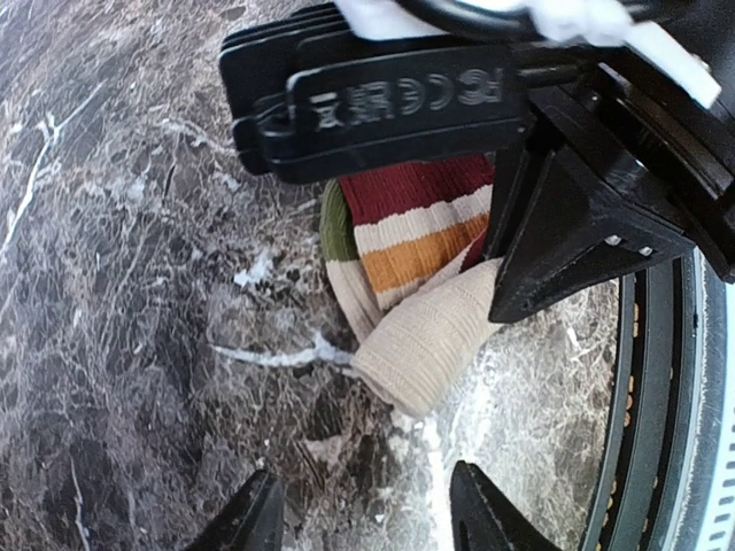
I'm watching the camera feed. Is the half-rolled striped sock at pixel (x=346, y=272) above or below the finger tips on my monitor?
above
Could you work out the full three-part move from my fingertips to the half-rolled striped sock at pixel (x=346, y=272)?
left by 0.8 cm, up by 2.3 cm, forward by 8.5 cm
